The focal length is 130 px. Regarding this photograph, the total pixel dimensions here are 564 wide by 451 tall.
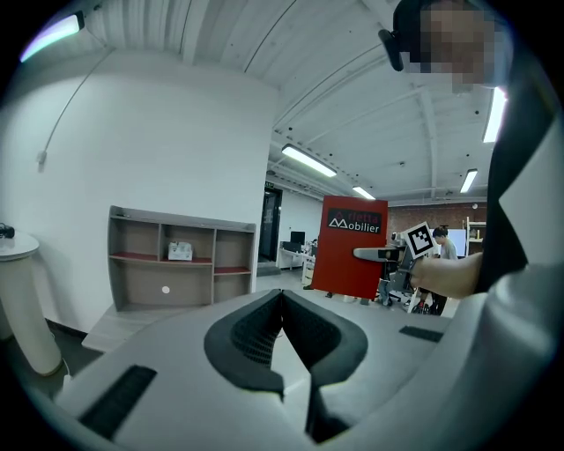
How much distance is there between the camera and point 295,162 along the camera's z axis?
2964 mm

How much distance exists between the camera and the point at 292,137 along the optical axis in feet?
7.031

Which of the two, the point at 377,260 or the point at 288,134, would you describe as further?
the point at 288,134

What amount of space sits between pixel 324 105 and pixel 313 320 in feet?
7.036

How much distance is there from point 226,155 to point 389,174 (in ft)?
12.283

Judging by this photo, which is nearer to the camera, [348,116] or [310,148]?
[348,116]

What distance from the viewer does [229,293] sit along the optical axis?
90.5 cm

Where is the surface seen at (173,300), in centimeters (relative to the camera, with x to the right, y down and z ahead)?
(-73.8, 51.3, 68.0)

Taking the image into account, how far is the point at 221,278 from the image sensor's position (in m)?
0.874

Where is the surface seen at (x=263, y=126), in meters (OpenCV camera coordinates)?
(-0.170, -0.918, 1.063)

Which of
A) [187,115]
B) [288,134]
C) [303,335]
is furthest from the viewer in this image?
[288,134]

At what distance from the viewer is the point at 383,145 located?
1.840 meters

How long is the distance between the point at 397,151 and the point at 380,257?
2917 mm

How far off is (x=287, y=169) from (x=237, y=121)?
225.7 cm

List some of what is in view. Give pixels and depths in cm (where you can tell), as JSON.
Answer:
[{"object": "person", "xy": [440, 240]}, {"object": "small white box", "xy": [179, 252], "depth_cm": 66.1}, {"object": "book", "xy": [352, 247], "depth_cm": 29.6}]

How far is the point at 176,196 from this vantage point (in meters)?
0.713

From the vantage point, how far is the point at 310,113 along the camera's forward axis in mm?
1534

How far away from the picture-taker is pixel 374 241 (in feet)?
0.913
